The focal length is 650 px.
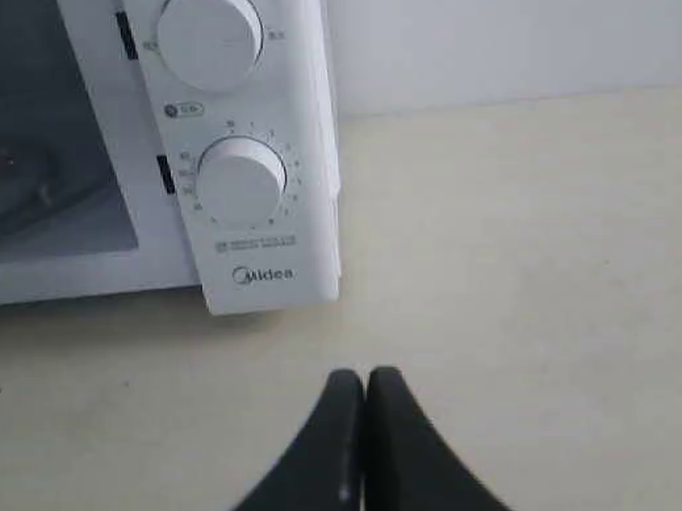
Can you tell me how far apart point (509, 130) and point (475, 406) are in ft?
1.17

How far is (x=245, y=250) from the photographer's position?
379mm

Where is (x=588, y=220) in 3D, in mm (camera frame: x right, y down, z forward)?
(189, -27, 490)

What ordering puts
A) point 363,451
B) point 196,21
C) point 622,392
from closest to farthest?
point 363,451, point 196,21, point 622,392

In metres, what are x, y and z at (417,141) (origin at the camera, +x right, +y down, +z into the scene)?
(0.075, -0.112, 0.629)

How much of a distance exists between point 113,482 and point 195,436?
44 millimetres

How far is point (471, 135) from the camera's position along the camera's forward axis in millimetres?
629

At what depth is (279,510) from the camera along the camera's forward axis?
0.240ft

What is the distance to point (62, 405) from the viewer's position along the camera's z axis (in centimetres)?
38.7

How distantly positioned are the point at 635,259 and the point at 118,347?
1.151 ft

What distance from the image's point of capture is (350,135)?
655 millimetres

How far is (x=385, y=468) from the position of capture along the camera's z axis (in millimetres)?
88

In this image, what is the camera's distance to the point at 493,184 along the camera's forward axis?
21.57 inches

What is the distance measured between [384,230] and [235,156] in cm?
19.9

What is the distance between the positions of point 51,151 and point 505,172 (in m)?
0.36

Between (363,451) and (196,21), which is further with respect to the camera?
(196,21)

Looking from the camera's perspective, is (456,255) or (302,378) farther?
(456,255)

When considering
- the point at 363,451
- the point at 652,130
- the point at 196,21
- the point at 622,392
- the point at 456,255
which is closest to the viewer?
the point at 363,451

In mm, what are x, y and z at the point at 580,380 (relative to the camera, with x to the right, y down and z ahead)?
(134, 70, 361)

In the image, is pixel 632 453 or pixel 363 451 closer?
pixel 363 451

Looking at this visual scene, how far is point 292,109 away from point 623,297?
24.5cm

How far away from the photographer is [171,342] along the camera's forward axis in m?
0.42

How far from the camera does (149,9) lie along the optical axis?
293 millimetres
